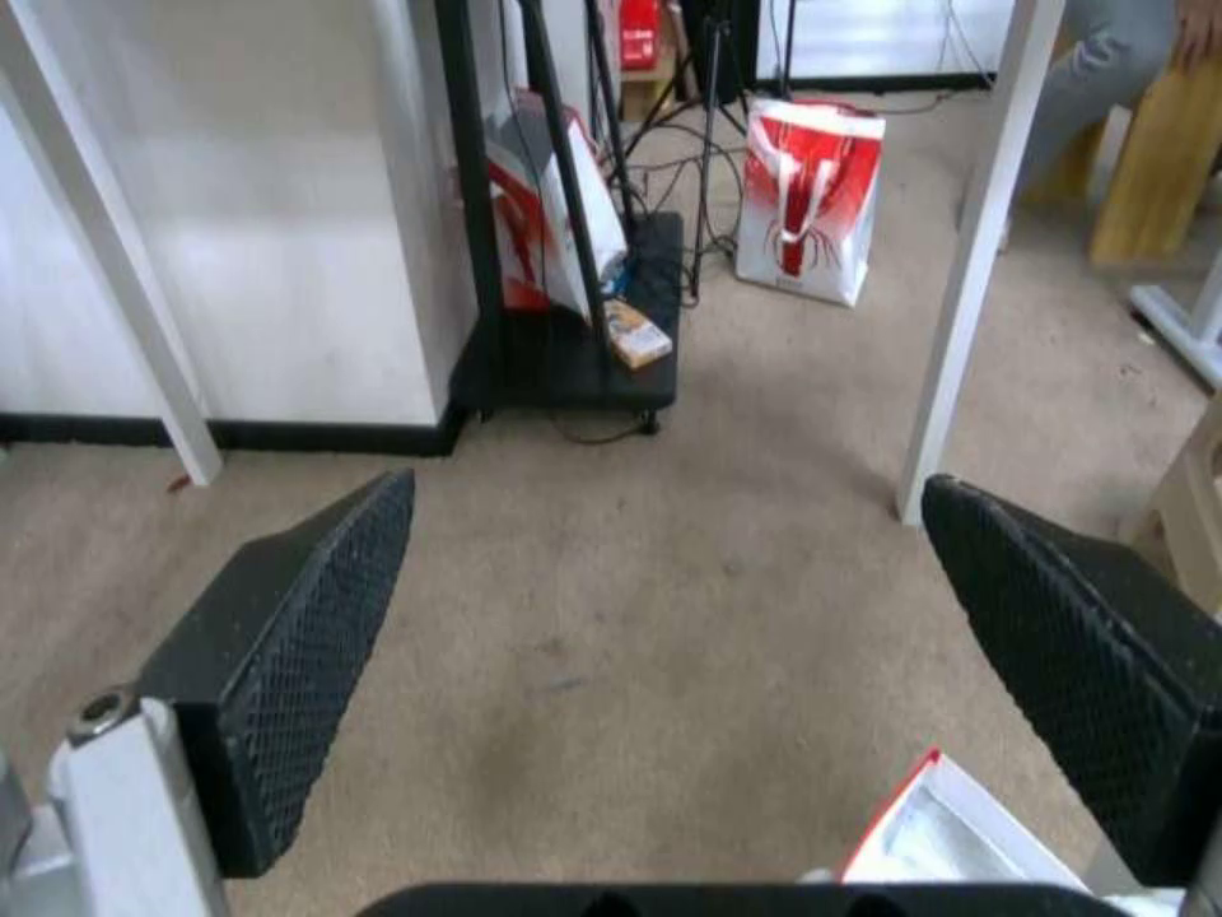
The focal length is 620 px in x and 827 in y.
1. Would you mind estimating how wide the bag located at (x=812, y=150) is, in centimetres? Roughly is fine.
28 centimetres
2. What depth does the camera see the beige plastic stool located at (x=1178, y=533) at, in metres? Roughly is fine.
0.76 metres
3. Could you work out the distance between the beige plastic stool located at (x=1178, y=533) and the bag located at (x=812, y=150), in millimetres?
828 millimetres
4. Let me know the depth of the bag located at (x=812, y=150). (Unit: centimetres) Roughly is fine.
130 centimetres
